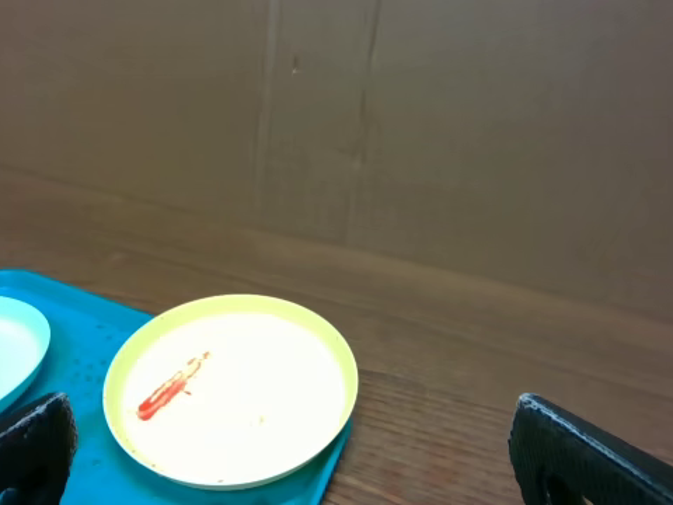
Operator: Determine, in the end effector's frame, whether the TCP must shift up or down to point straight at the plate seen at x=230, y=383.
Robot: Down.
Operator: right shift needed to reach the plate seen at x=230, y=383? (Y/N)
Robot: N.
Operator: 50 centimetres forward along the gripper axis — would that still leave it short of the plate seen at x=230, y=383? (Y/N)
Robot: N.
